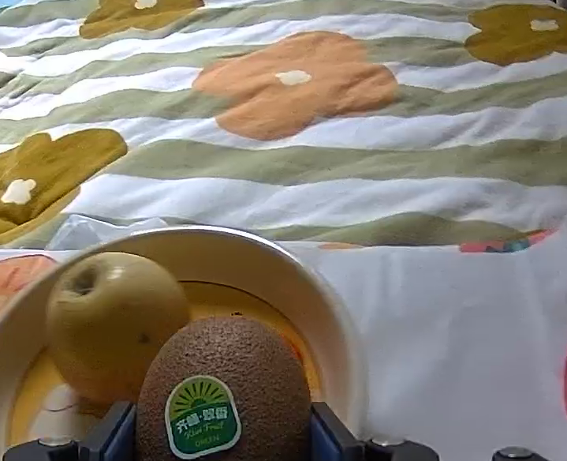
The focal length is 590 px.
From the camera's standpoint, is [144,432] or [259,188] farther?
[259,188]

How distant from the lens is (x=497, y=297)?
0.999 feet

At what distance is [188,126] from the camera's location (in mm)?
772

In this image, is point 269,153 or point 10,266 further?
point 269,153

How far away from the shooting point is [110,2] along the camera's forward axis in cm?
113.4

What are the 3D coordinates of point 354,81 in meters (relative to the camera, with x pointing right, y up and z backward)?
(0.102, 0.209, -0.809)

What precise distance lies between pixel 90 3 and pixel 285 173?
0.750 metres

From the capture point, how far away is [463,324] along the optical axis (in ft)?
0.976

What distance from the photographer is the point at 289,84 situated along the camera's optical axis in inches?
32.24

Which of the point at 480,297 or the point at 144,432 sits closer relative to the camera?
the point at 144,432

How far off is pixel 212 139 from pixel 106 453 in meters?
0.669

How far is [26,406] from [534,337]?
26.8 centimetres

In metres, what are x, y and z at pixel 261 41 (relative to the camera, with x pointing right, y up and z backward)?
(-0.031, 0.307, -0.923)

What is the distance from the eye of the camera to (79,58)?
101.3cm

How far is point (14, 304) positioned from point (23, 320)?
0.010m

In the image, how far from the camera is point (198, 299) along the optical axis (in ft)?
1.049

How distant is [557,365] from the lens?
10.43 inches

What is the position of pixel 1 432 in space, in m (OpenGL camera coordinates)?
(-0.143, -0.103, -0.264)

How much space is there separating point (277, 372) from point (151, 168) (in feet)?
2.036

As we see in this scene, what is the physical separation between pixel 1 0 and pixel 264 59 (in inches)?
43.43

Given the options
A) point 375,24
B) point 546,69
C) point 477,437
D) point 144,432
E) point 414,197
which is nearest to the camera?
point 144,432

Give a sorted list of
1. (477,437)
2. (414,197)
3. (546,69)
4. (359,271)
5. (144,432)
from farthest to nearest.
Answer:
(546,69) → (414,197) → (359,271) → (477,437) → (144,432)

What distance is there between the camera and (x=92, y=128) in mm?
806
